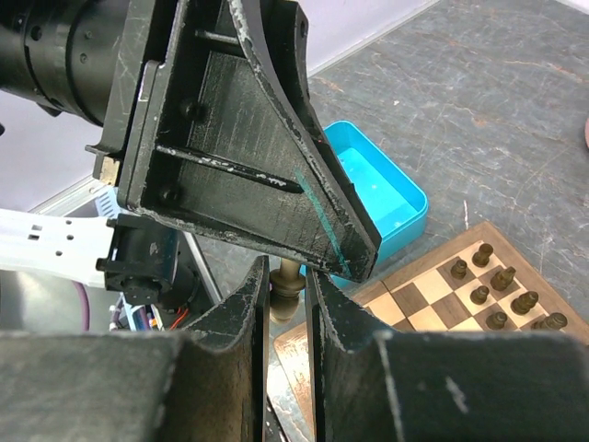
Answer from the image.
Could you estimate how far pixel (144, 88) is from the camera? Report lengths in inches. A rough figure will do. 5 inches.
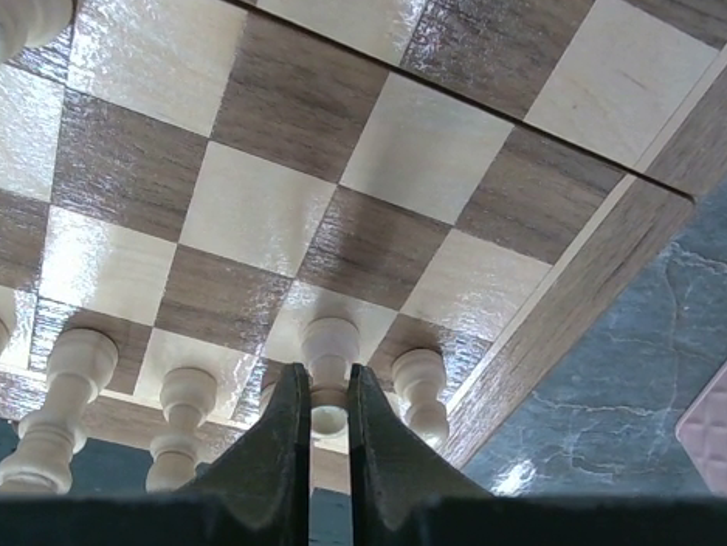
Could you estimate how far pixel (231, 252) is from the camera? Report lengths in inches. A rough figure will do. 6 inches.
